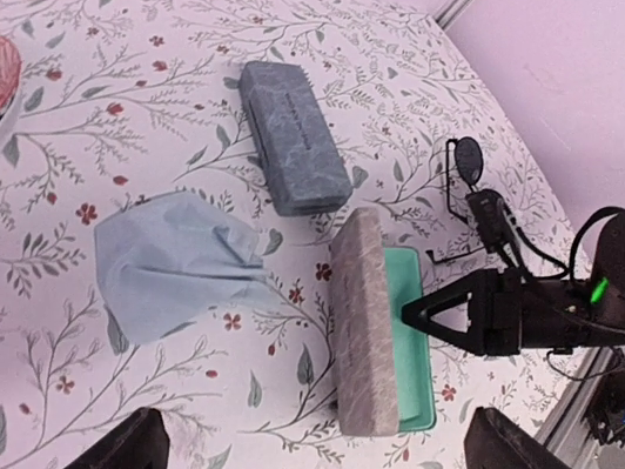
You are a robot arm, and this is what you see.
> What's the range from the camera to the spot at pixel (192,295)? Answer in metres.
0.275 metres
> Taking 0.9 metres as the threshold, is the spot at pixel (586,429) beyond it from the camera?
No
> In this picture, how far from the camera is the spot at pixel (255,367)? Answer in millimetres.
278 millimetres
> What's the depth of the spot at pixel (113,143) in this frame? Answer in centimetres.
29.8 centimetres
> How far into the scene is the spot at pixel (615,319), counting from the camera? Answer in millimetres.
213 millimetres
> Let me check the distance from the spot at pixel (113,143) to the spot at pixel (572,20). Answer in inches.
30.4 inches
